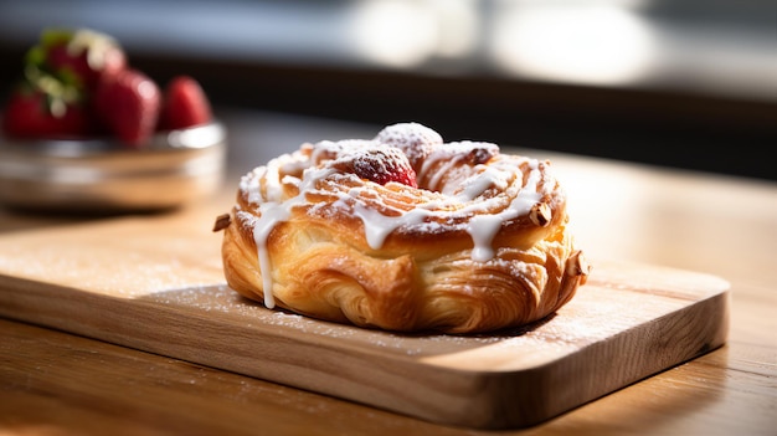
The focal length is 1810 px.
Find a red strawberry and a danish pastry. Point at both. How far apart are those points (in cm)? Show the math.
Red strawberry: at (78, 56), depth ≈ 77.2 cm
Danish pastry: at (404, 235), depth ≈ 53.2 cm
Difference across the image ≈ 15.5 cm
Depth difference = 77.2 − 53.2 = 24.0 cm
Distance = √(difference across the image² + depth difference²) = √(15.5² + 24.0²) = 28.6 cm
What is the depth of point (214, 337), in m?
0.539
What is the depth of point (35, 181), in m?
0.759
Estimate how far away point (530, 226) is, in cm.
54.0
